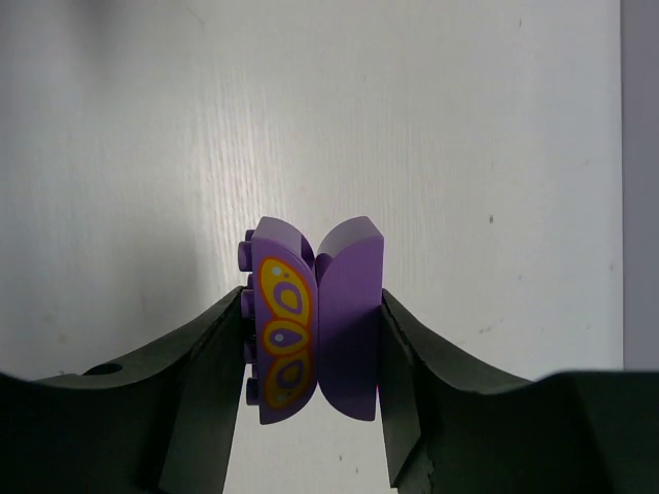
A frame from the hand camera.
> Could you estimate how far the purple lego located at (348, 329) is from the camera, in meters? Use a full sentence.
From the viewpoint of this photo, the purple lego located at (348, 329) is 0.124 m away.
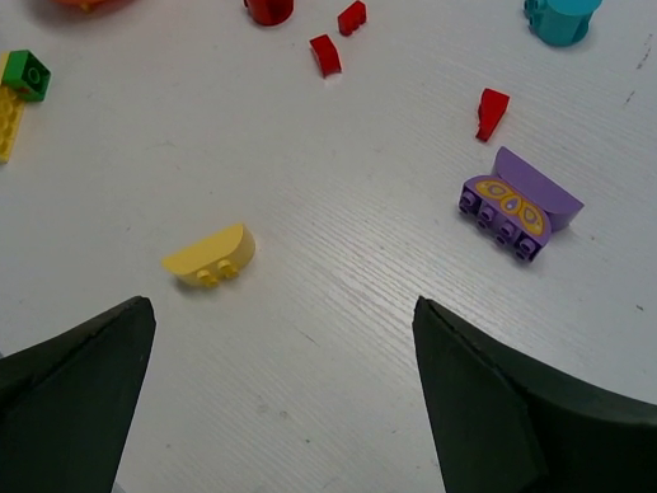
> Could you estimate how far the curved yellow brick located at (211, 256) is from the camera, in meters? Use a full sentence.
From the viewpoint of this photo, the curved yellow brick located at (211, 256) is 0.336 m away.
